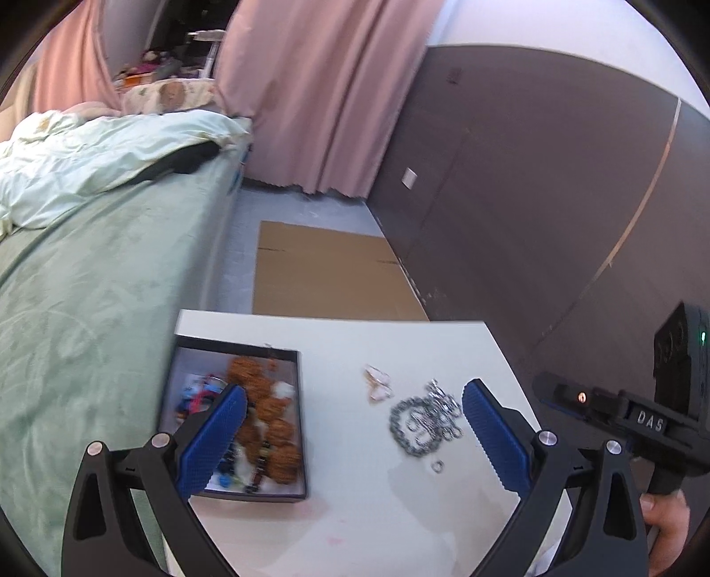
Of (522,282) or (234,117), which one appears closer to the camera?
(522,282)

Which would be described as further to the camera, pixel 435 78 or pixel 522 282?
pixel 435 78

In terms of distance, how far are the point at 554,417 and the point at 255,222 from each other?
1445mm

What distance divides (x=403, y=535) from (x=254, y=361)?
0.204 m

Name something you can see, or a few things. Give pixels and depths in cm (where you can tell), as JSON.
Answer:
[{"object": "dark wall panel", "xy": [533, 200], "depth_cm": 65.3}, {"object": "small silver ring", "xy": [438, 465]}, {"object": "table", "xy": [355, 524], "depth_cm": 17.5}, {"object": "green bed", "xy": [89, 284]}, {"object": "black open box", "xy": [300, 426], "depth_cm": 17.3}]

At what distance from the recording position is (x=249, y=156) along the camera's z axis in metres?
1.326

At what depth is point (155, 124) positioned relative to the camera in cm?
49.8

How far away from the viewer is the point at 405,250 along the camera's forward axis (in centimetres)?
132.9

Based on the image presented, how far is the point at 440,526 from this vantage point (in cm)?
18.7

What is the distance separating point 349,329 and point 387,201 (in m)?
1.352

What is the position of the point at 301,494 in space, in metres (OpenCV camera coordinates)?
(-0.034, 0.119, 0.139)

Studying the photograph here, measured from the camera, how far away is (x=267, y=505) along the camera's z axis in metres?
0.167

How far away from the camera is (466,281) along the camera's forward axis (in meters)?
0.940

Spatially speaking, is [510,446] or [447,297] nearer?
[510,446]

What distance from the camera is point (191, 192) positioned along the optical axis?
1.531 feet

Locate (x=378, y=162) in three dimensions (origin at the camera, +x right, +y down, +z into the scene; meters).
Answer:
(0.146, -0.881, 1.532)

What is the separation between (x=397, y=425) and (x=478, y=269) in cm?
77.6

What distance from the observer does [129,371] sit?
0.645 feet
